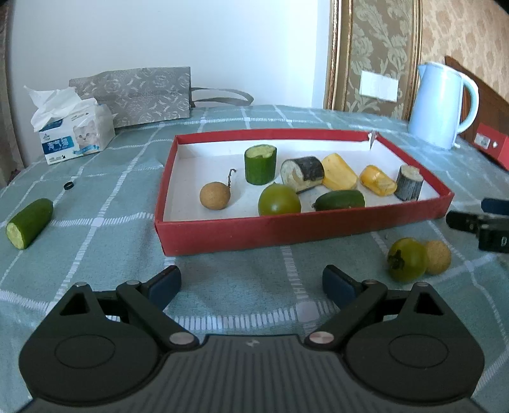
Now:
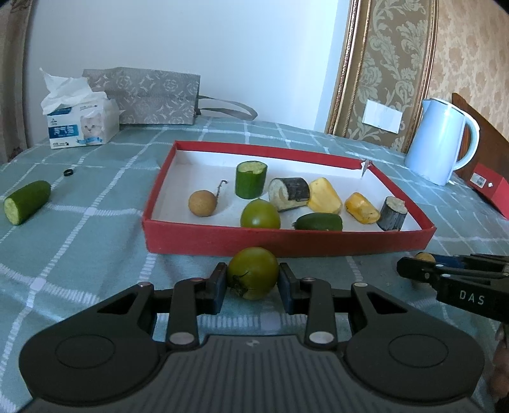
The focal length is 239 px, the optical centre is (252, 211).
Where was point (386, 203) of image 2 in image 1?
[401, 173]
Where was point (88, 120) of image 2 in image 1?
[81, 129]
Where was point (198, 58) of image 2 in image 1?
[185, 51]
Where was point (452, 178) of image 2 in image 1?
[457, 141]
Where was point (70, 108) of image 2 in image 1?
[61, 120]
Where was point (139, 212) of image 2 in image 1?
[149, 215]
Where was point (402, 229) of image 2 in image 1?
[421, 197]
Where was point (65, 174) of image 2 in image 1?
[66, 187]
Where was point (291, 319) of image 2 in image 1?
[329, 307]
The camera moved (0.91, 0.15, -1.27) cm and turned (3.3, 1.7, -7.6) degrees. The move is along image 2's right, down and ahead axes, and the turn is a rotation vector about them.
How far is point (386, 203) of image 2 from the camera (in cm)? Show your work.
In image 1: (401, 173)
Lens distortion: too large to triangulate
Estimated depth ≈ 26.5 cm
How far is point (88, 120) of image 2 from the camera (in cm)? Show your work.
In image 1: (81, 129)
Lens distortion: too large to triangulate
Estimated depth ≈ 32.6 cm
